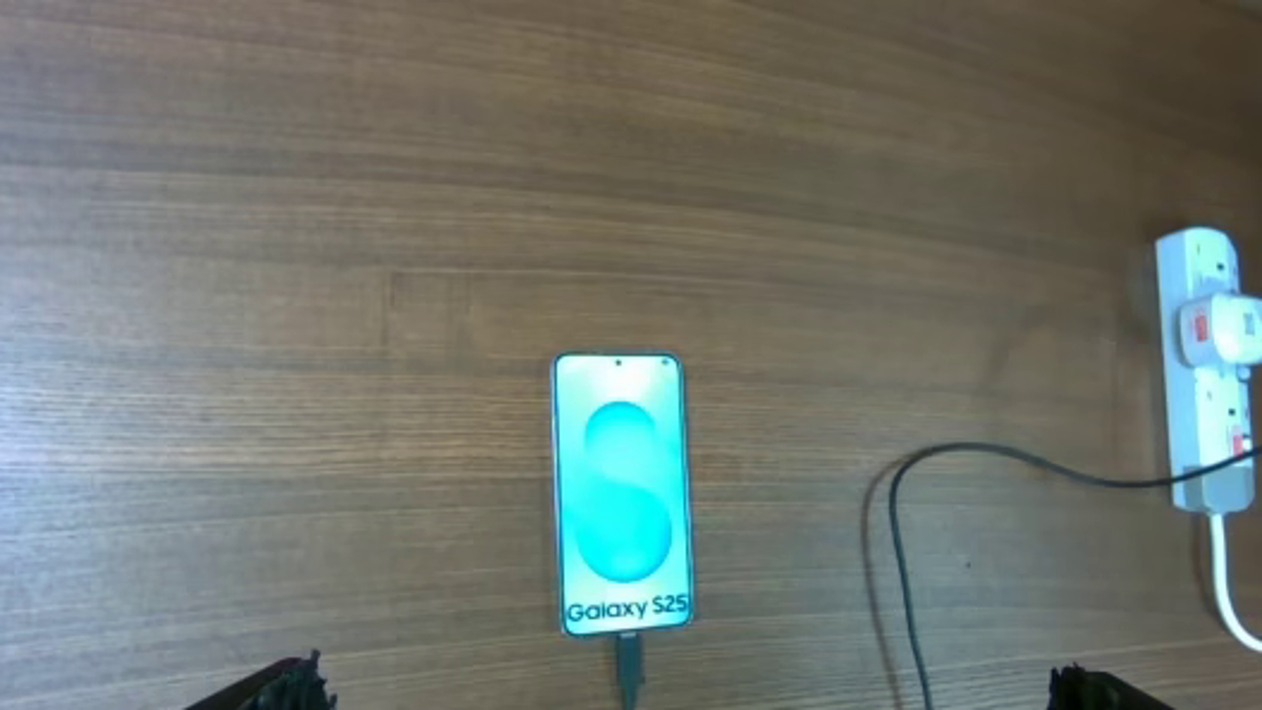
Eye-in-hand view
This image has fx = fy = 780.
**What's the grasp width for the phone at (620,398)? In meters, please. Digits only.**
0.070

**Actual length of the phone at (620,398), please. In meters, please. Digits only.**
0.144

